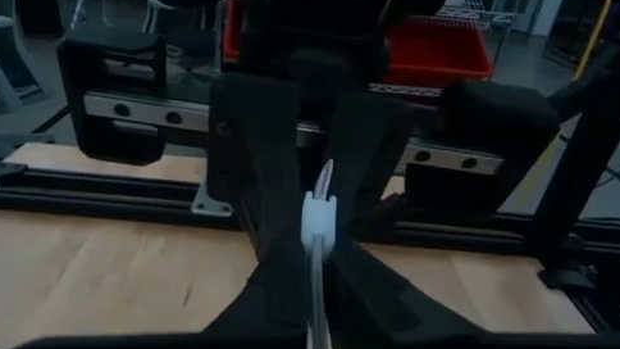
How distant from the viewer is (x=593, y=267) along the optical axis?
1.763 ft

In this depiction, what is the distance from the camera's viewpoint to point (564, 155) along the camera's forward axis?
49.5cm

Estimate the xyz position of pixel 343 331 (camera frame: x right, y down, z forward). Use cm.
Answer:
(0.7, 3.2, 8.5)

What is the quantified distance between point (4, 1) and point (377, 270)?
6.548ft

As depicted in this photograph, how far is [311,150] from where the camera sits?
0.535 feet

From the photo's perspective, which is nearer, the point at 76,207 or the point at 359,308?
the point at 359,308

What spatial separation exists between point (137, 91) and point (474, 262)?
1.543 feet

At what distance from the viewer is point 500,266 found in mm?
517

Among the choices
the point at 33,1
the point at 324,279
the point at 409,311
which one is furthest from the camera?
the point at 33,1

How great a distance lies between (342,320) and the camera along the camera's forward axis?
8.6 centimetres

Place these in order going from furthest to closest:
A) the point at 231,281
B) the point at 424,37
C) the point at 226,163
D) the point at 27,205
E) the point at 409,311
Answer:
1. the point at 424,37
2. the point at 27,205
3. the point at 231,281
4. the point at 226,163
5. the point at 409,311

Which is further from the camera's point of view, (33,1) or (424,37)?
(33,1)

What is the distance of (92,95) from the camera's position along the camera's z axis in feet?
0.495

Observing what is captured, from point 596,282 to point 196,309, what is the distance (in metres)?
0.483

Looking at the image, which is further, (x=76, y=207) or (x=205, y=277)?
(x=76, y=207)

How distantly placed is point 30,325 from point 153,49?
1.084 ft

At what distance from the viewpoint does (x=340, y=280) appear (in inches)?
3.33

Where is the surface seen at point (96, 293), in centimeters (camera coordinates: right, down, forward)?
(-20.9, 11.6, 39.1)

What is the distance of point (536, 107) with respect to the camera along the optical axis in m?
0.163

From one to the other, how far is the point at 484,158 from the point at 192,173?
0.499 meters

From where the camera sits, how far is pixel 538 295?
479 millimetres

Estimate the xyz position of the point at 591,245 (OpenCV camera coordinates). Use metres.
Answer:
(0.356, 0.090, 0.545)

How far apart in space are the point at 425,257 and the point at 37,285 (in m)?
0.427
